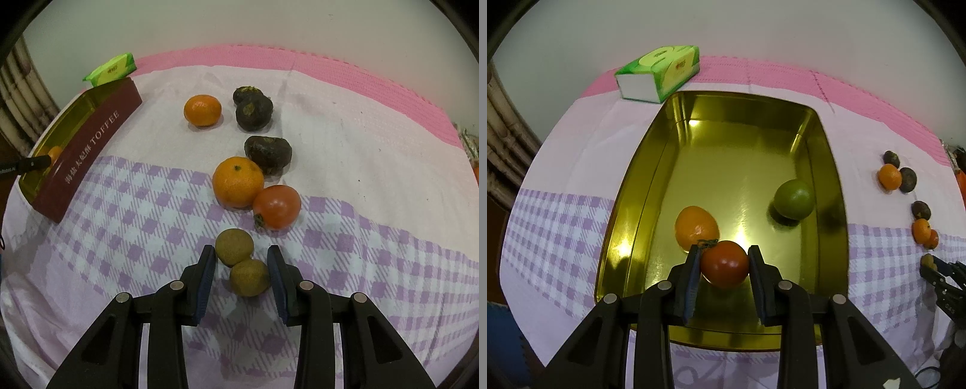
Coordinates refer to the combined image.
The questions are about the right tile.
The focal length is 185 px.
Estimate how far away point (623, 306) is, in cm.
6.7
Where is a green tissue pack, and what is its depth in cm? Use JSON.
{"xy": [659, 77], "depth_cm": 21.3}
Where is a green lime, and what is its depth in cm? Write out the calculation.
Pixel: (793, 199)
Edge pixels: (782, 216), (806, 184)
Span in the image = sqrt((806 - 782)^2 + (216 - 184)^2) = 40 px
Real span ≈ 3.5 cm
Distance from the camera = focal length * real span / span in the image = 185 * 3.5 / 40 = 16.2 cm
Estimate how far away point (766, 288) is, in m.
0.081
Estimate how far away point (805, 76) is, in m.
0.317
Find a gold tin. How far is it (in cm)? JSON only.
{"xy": [631, 192], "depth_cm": 14.1}
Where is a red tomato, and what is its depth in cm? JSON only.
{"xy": [725, 264], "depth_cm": 10.8}
